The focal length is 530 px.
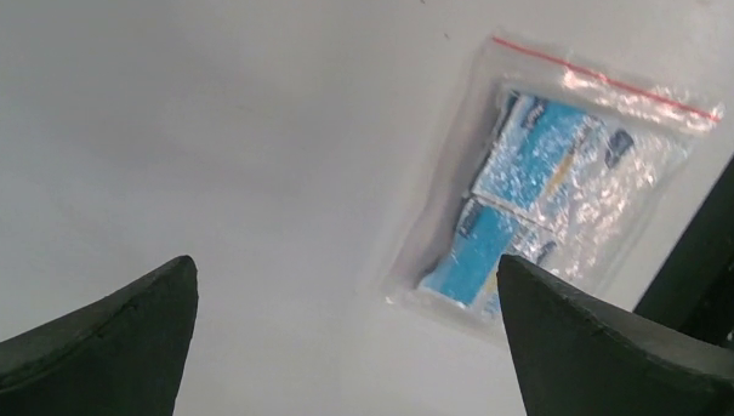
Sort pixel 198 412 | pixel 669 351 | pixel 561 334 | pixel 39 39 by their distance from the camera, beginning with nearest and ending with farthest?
pixel 669 351 < pixel 561 334 < pixel 39 39 < pixel 198 412

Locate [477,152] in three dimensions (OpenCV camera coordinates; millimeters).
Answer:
(45, -23, 216)

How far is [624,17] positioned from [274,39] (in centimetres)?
13.4

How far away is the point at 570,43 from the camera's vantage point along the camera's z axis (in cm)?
20.0

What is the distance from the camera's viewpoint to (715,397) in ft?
0.201

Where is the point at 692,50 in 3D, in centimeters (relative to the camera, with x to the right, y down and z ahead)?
(12.1, -5.9, 19.6)

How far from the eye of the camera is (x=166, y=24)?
0.217 meters

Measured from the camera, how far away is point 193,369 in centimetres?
27.5

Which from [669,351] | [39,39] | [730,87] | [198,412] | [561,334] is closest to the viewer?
[669,351]

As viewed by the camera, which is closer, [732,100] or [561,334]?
[561,334]

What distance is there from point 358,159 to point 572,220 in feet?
0.299

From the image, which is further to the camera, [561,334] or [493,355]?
[493,355]

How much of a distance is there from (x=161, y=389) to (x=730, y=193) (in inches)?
8.68

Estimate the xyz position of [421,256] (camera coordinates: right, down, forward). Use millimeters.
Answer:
(24, 22, 237)

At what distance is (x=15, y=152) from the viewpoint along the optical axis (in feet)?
0.806

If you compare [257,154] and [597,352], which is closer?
[597,352]

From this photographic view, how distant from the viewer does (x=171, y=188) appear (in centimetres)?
24.2

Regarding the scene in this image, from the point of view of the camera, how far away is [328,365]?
0.263 metres

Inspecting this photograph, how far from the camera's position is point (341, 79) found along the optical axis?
215 millimetres

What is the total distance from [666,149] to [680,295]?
0.069 metres

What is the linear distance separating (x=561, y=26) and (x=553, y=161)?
0.051m

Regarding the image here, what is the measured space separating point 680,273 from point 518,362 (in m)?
0.134

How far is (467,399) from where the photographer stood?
260mm
